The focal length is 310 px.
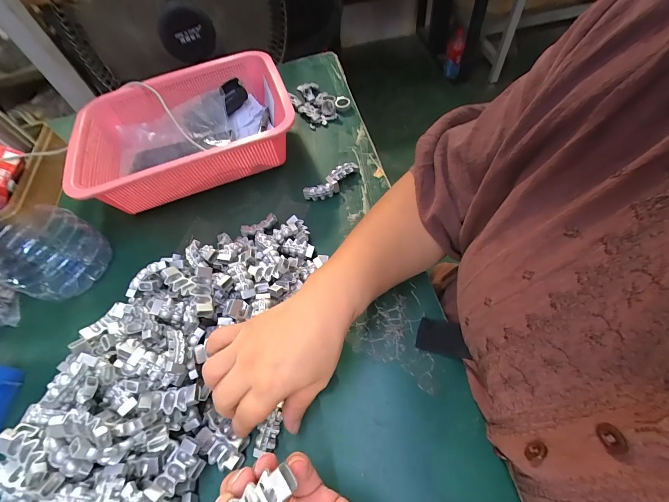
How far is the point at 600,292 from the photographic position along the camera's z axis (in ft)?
0.54

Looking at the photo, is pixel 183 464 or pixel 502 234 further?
pixel 183 464

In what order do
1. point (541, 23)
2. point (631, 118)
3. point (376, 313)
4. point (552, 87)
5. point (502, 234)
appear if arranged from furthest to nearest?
point (541, 23) → point (376, 313) → point (502, 234) → point (552, 87) → point (631, 118)

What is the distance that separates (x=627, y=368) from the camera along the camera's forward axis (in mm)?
156

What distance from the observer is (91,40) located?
0.54 metres

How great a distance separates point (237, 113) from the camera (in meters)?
0.50

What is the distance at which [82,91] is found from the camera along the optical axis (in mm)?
488

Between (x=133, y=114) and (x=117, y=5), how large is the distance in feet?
0.57

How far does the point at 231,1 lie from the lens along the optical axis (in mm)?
639

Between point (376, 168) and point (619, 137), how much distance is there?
1.005 feet

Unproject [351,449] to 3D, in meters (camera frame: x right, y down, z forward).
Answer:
(0.015, 0.173, 0.272)

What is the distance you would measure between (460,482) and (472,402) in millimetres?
63

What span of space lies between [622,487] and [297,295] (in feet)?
0.69

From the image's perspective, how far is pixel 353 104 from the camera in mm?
520

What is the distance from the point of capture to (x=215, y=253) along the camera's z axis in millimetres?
340

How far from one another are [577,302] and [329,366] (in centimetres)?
16.6

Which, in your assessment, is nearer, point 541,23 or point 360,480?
point 360,480

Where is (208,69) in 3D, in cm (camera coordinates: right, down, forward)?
(-20.0, -28.6, 49.1)

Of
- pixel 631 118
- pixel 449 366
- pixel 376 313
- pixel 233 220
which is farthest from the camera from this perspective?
pixel 233 220

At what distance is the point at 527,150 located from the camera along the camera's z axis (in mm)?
196

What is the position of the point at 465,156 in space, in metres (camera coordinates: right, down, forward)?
(0.112, -0.081, 0.264)
